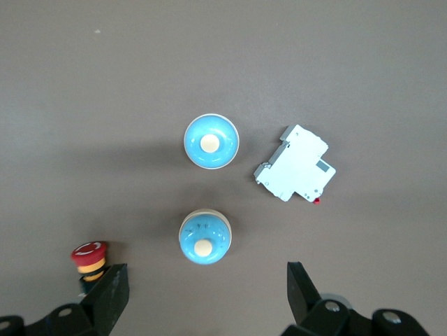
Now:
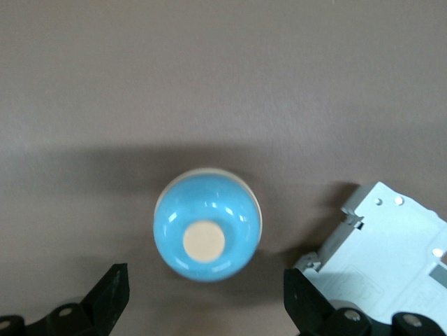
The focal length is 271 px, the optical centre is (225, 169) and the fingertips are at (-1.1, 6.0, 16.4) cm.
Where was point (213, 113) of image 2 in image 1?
[213, 84]
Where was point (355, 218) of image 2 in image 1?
[286, 142]
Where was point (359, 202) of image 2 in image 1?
[288, 134]
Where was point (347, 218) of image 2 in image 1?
[282, 142]
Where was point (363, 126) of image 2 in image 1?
[293, 93]
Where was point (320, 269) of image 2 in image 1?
[270, 168]
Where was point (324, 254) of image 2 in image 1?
[272, 161]
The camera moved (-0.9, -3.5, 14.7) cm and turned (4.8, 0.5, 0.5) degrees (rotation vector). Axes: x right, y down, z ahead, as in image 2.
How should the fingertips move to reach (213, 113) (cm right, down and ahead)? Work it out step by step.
In image 1: (213, 84)
Lens distortion: small
Without the rotation = (213, 84) rotated by (-4.8, -0.5, -0.5) degrees = (210, 108)
Disparity in y = 108 − 113 = -5 px, too small to triangulate
Estimated depth ≈ 16.3 cm
Right of the camera = (x − centre x) × depth ÷ focal length = (213 − 225) × 16.3 ÷ 271 = -0.7 cm
Down from the camera = (y − centre y) × depth ÷ focal length = (113 − 169) × 16.3 ÷ 271 = -3.4 cm
Offset = (right, down, depth) − fingertips = (-0.7, -3.4, 16.3) − (-1.1, 6.0, 16.4) = (0.4, -9.4, -0.1) cm
Would the fingertips close on that exact spot? no
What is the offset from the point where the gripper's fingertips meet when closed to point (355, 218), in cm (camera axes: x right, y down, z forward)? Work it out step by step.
In image 1: (286, 142)
Lens distortion: small
Without the rotation = (286, 142) rotated by (-4.8, -0.5, -0.5) degrees = (283, 164)
Disparity in x = 283 − 355 = -72 px
Pixels from centre = 283 − 225 = 58 px
Depth = (focal length × move right − pixels from centre × move ahead) ÷ disparity = (271 × (-0.9) − 58 × 14.7) ÷ (-72) = (-243.9 − 852.6) ÷ (-72) = -1096.5 ÷ (-72) = 15.2 cm
Right of the camera = (x − centre x) × depth ÷ focal length = (355 − 225) × 15.2 ÷ 271 = 7.3 cm
Down from the camera = (y − centre y) × depth ÷ focal length = (218 − 169) × 15.2 ÷ 271 = 2.7 cm
Offset = (right, down, depth) − fingertips = (7.3, 2.7, 15.2) − (-1.1, 6.0, 16.4) = (8.4, -3.3, -1.2) cm
Would the fingertips close on that exact spot? no
